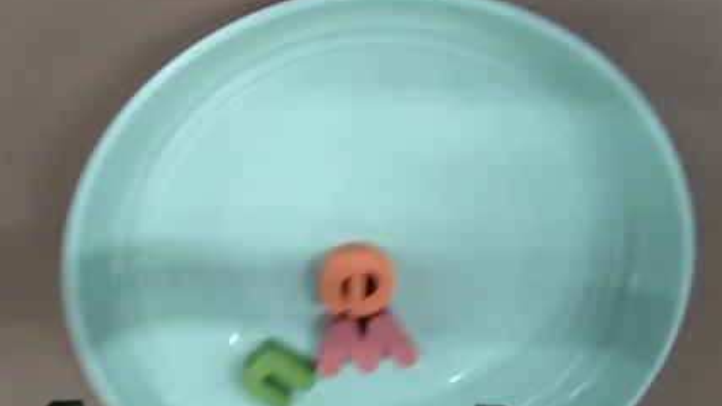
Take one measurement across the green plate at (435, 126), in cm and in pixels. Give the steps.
Real span ≈ 19.7 cm
Edges: (63, 258), (692, 258)
Span in the image = 692 - 63 = 629 px
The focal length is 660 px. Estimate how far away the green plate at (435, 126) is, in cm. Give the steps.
Distance = focal length · real span / span in the image = 660 · 19.7 / 629 = 20.7 cm
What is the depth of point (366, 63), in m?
0.200
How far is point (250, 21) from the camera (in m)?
0.178
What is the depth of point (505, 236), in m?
0.227
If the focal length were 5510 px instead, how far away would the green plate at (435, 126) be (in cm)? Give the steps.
Distance = focal length · real span / span in the image = 5510 · 19.7 / 629 = 172.6 cm
